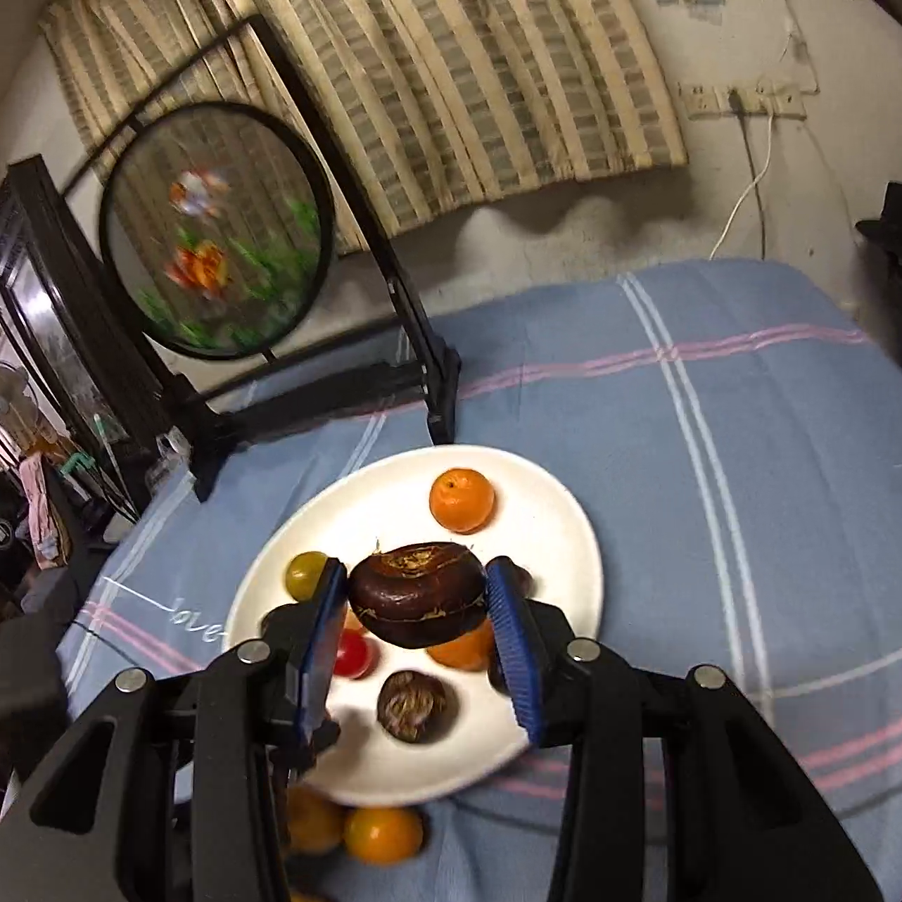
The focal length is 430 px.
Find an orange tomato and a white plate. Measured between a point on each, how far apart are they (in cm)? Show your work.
Orange tomato: pixel (463, 499), depth ≈ 28.4 cm
White plate: pixel (541, 528), depth ≈ 26.2 cm
Gap in the image plane ≈ 5.1 cm
Depth gap = 28.4 - 26.2 = 2.2 cm
Total distance = sqrt(gap in the image plane^2 + depth gap^2) = sqrt(5.1^2 + 2.2^2) = 5.6 cm
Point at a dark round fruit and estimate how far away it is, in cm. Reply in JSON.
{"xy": [416, 709], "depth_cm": 19.2}
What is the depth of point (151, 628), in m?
0.356
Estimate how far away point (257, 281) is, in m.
0.392
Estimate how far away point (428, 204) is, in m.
0.811
